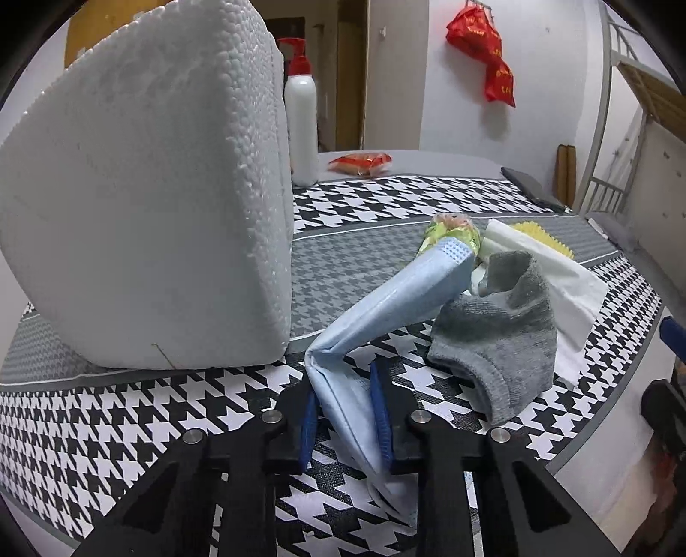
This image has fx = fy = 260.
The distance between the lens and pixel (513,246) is 0.16 m.
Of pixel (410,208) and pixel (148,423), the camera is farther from pixel (410,208).
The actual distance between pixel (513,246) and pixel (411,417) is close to 0.15 m.
